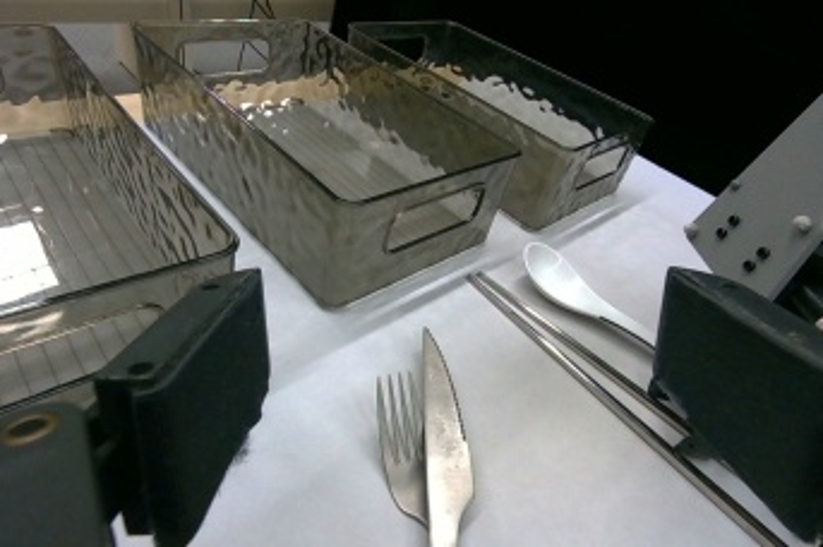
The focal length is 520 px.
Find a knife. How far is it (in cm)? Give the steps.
Position in the image: (449, 457)
Opposite edges: (425, 438), (463, 436)
Apparent size = √((463 − 425)² + (438 − 436)²) = 38 px
Actual size ≈ 1.8 cm
Distance = focal length × actual size ÷ apparent size = 520 × 1.8 ÷ 38 = 24.6 cm
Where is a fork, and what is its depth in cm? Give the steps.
Position in the image: (399, 406)
Opposite edges: (381, 451), (424, 449)
Apparent size = √((424 − 381)² + (451 − 449)²) = 43 px
Actual size ≈ 2.0 cm
Distance = focal length × actual size ÷ apparent size = 520 × 2.0 ÷ 43 = 24.2 cm
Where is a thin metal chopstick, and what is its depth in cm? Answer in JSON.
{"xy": [483, 284], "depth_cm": 35.3}
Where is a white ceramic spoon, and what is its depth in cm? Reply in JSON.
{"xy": [555, 277], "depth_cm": 35.4}
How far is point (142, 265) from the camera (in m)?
0.293
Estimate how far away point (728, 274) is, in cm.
20.5
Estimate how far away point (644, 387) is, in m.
0.309
